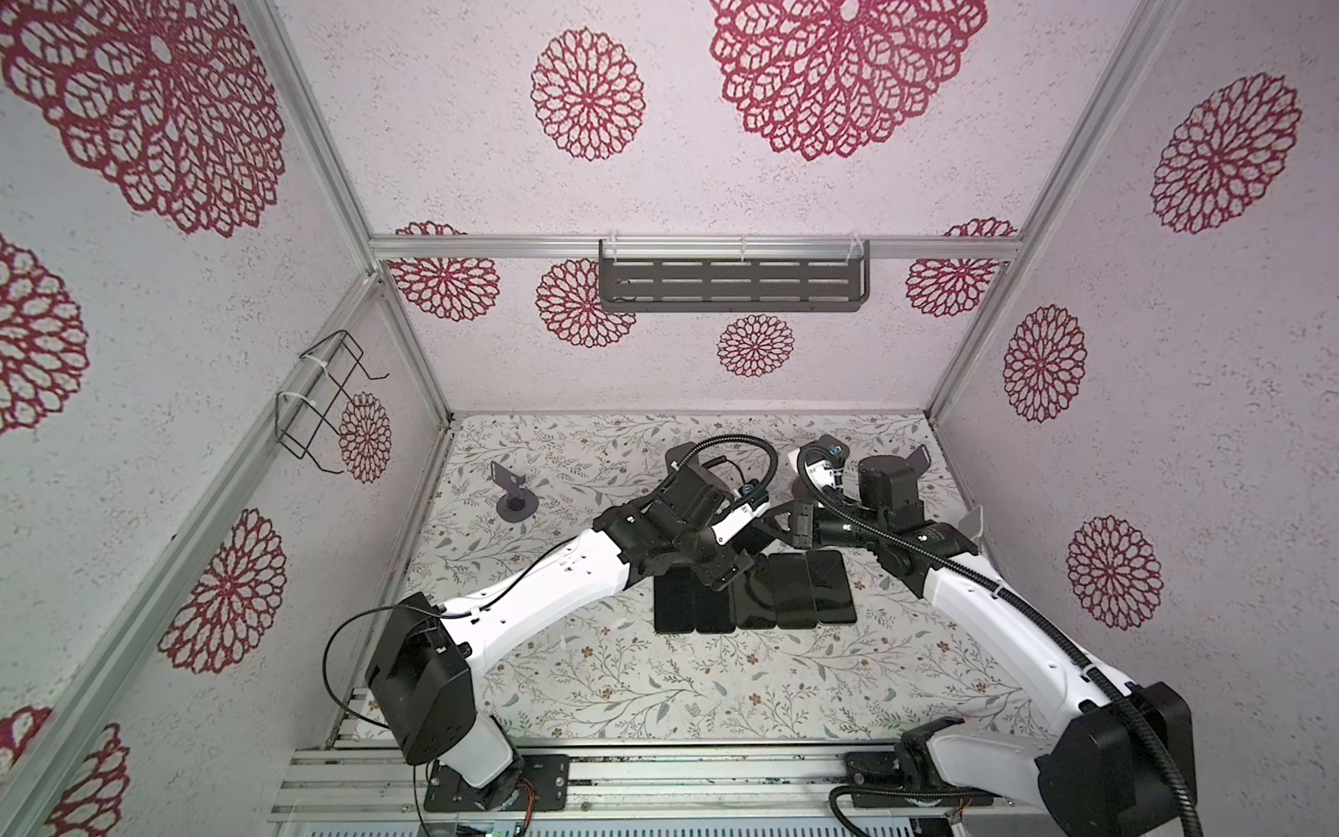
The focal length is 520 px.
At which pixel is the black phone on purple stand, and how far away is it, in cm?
(674, 603), 92.5 cm
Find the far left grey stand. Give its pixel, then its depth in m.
(519, 503), 1.064 m
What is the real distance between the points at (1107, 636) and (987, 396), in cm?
50.6
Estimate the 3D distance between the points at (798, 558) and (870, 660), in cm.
20.9
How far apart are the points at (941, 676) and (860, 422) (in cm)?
58.7
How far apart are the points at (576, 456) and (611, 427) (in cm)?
11.6
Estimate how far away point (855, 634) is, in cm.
90.2
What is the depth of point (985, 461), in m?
1.106
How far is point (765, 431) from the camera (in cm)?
121.6
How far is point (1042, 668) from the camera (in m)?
0.454
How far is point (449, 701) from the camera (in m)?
0.425
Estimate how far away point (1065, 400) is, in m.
0.888
